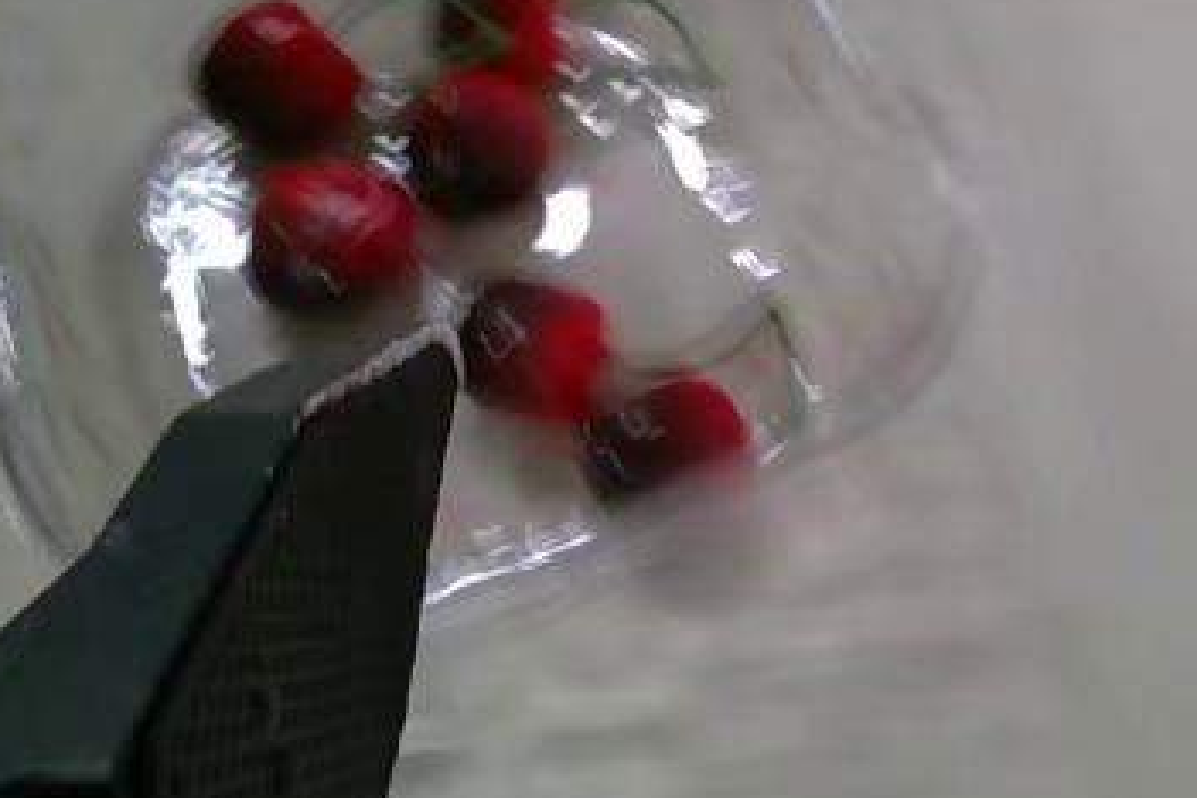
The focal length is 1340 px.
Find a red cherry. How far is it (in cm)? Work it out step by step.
Location: (277, 76)
Edges: (222, 26), (331, 134)
Apparent size = sqrt((331 - 222)^2 + (134 - 26)^2) = 153 px
Actual size: about 3.1 cm
Depth = focal length * actual size / apparent size = 1340 * 3.1 / 153 = 27.2 cm
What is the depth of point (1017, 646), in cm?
25.6
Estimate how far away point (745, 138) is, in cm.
29.7
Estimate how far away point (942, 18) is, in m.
0.318
